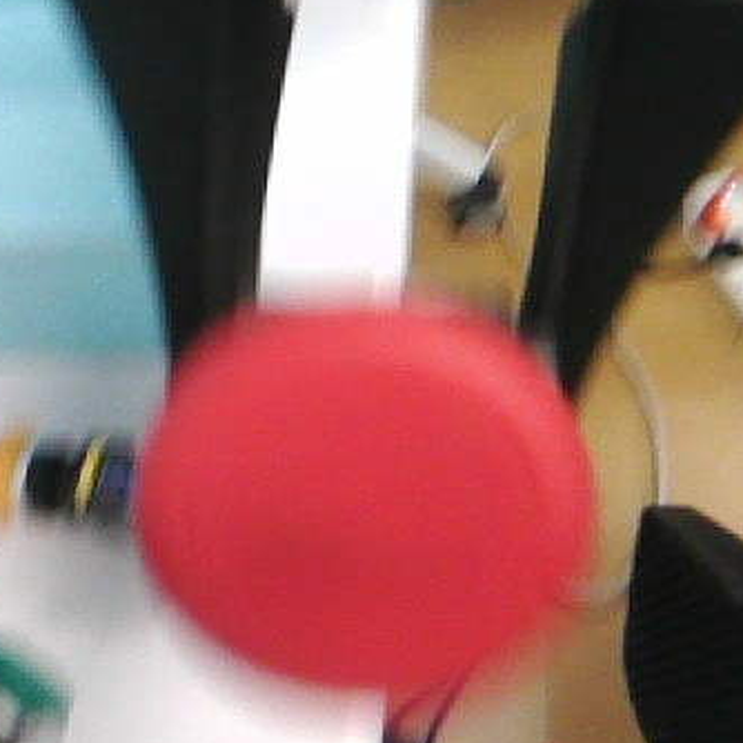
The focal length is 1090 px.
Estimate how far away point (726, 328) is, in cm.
124.5
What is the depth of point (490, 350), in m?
0.084
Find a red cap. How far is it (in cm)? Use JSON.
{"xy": [368, 490], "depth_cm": 8.4}
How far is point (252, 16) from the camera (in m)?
0.126
